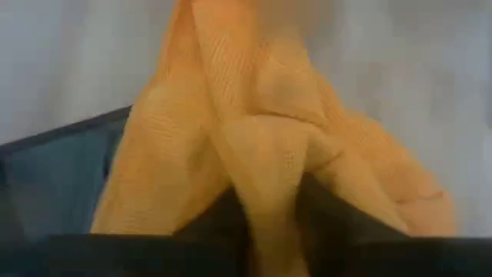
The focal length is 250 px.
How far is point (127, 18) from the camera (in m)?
0.116
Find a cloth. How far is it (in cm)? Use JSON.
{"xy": [241, 121], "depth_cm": 11.1}
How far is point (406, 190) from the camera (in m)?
0.125
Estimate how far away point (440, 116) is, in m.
0.135
